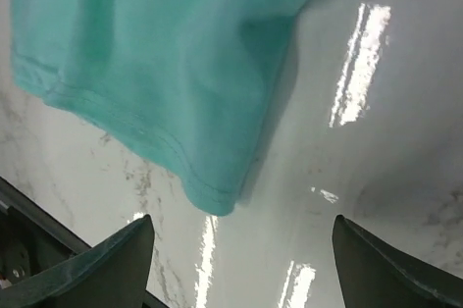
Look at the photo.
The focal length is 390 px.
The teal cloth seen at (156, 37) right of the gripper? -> No.
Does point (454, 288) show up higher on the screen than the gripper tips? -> No.
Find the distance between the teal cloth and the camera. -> ~17 cm.
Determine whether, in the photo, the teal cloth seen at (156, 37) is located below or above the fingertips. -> Above.
